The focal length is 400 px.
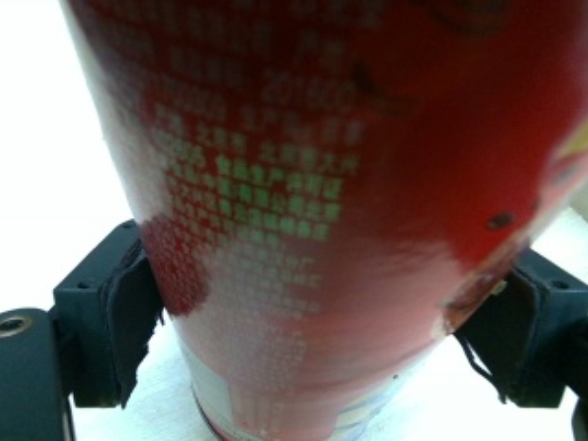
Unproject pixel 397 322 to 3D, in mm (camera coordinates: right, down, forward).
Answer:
(15, 15, 61)

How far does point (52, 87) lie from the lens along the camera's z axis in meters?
0.281

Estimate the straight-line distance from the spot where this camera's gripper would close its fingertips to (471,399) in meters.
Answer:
0.134

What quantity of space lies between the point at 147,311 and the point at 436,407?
15.6 centimetres

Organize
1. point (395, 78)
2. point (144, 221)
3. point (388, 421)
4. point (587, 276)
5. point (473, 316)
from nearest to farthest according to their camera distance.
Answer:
point (395, 78) < point (144, 221) < point (473, 316) < point (388, 421) < point (587, 276)

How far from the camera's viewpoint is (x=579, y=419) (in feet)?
0.233

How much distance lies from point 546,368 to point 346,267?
0.170ft

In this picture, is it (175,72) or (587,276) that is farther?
(587,276)

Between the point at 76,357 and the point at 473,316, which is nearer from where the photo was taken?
the point at 76,357

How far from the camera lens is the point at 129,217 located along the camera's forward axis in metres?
0.223

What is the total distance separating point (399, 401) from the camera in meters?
0.185

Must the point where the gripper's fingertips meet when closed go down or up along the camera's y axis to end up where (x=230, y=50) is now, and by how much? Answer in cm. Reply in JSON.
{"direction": "up", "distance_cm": 2.1}

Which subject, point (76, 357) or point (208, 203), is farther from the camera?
point (76, 357)

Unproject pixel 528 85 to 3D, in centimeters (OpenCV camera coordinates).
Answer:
(1.9, -1.1, 3.4)

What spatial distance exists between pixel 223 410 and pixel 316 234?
0.070m

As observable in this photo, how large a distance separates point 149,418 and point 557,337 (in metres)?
0.158

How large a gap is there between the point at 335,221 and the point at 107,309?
0.047m

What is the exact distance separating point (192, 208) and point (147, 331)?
1.80 inches

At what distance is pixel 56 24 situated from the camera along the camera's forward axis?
0.334 metres

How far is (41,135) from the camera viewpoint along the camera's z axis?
0.819 feet

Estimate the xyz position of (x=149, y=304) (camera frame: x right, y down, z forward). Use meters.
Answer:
(-0.030, 0.018, 0.082)

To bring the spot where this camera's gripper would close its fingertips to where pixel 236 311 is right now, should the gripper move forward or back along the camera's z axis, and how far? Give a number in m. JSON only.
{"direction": "back", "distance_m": 0.053}

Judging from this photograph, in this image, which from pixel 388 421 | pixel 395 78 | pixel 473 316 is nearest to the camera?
pixel 395 78

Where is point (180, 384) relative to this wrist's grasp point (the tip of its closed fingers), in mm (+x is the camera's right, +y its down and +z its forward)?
(-54, 68, 64)

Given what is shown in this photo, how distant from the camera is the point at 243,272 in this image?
53 millimetres

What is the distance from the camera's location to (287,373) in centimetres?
7.1

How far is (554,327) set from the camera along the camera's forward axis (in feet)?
0.239
